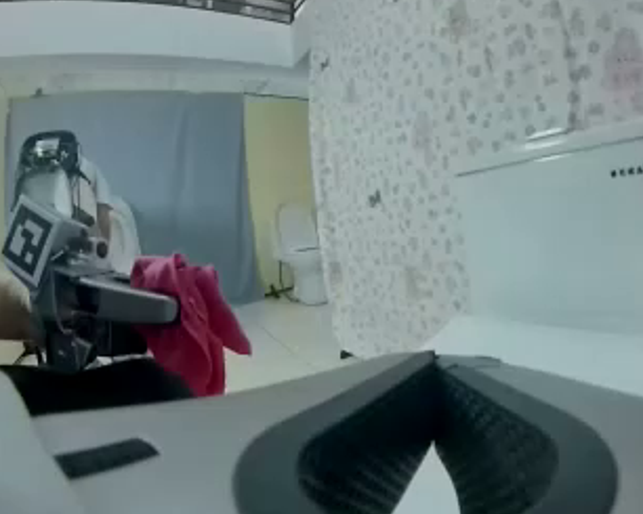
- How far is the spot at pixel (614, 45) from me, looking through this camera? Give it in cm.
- The spot at pixel (614, 45) sits about 34.4 centimeters away.
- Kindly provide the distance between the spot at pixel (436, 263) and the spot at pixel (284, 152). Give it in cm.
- Somewhere around 213.8 centimeters.
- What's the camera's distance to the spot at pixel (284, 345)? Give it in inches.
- 72.6 inches.
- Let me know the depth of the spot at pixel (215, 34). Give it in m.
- Depth: 3.145 meters.
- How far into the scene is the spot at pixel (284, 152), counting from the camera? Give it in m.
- I'd say 2.746 meters.
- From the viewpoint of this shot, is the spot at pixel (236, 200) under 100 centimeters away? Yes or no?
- No.
